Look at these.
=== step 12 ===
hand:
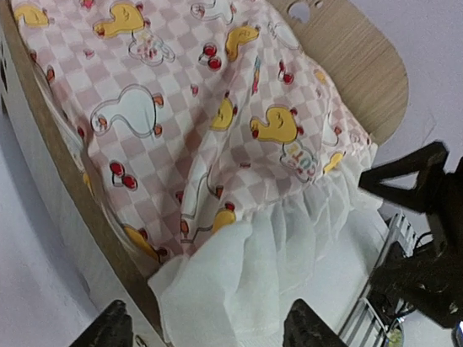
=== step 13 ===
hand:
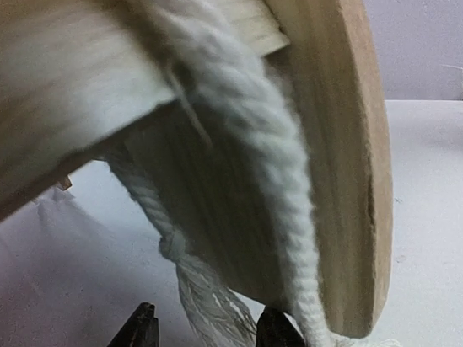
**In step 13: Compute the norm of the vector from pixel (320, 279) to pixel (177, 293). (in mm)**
115 mm.

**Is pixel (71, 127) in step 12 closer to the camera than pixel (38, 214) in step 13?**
Yes.

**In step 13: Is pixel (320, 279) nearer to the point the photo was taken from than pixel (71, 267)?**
Yes.

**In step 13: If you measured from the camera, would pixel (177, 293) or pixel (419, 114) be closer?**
Pixel (177, 293).

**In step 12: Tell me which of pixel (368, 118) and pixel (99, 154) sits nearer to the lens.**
Pixel (99, 154).

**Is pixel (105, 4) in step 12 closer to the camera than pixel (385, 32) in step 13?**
Yes.

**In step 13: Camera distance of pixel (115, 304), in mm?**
155 mm.

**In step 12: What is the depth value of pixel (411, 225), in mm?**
607 mm.

